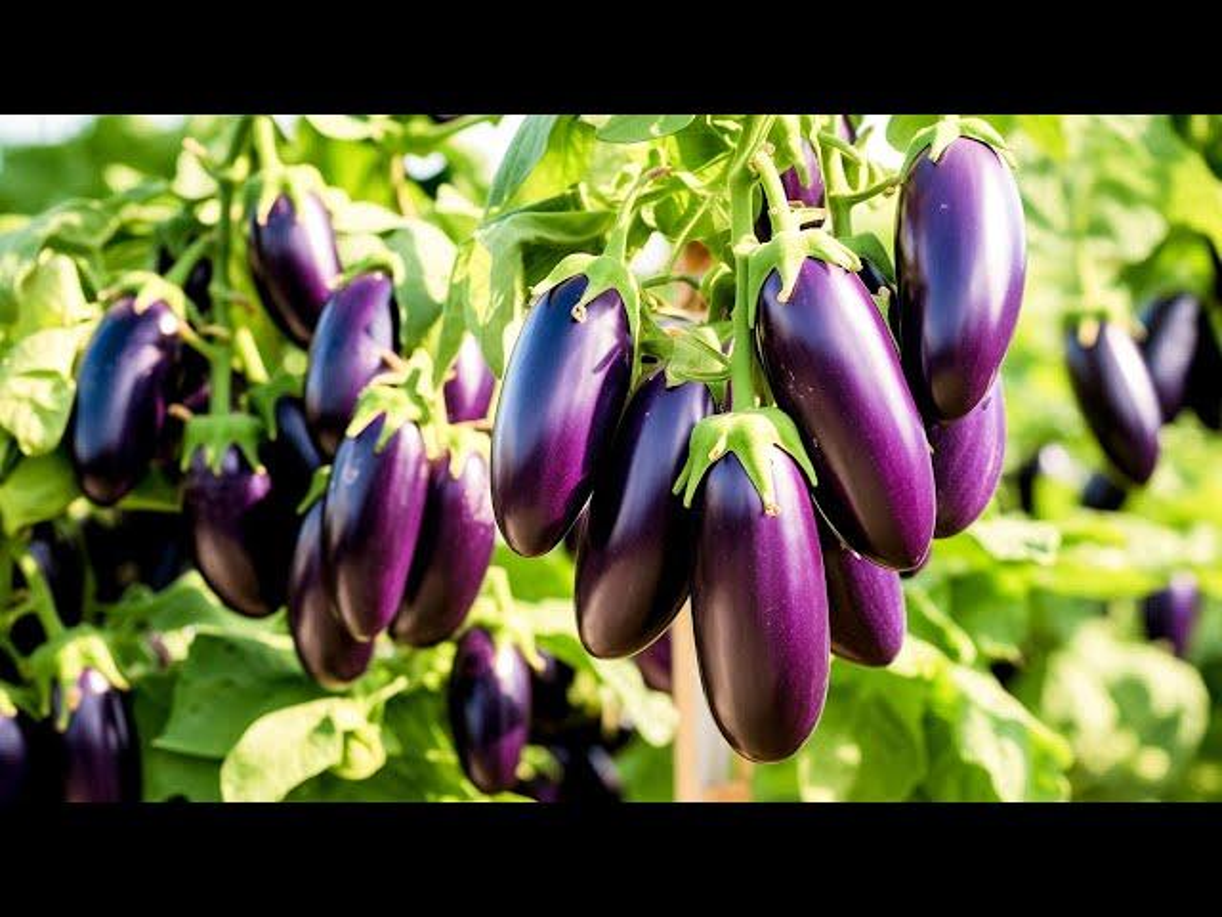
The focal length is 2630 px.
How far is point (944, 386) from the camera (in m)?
1.242
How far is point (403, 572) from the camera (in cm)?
154.9
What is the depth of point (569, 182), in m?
1.530
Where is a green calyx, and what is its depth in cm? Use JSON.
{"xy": [747, 449], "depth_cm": 119.7}
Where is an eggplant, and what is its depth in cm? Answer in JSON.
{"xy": [852, 411], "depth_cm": 120.6}
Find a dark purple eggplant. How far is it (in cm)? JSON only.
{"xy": [760, 608], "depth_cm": 118.9}
